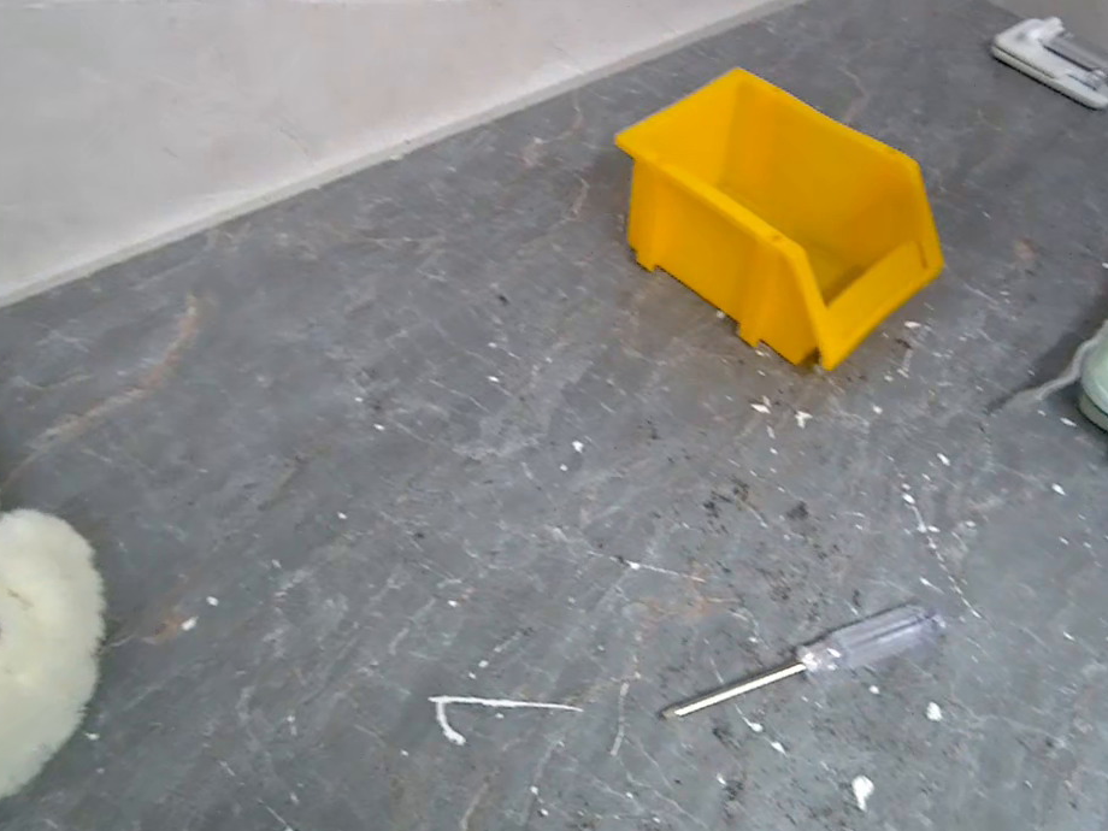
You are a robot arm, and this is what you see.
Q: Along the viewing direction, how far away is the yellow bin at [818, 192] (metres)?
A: 0.527 meters
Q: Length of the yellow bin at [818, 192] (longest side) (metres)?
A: 0.191 meters
